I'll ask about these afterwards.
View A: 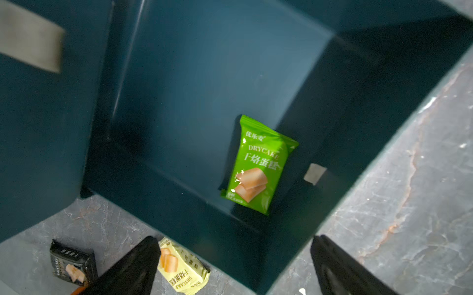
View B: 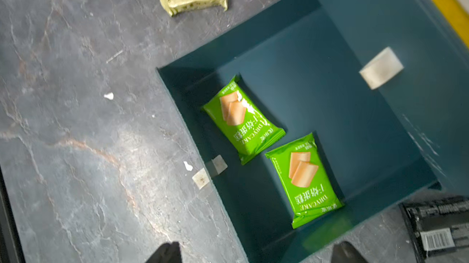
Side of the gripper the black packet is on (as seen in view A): left
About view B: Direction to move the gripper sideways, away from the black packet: left.
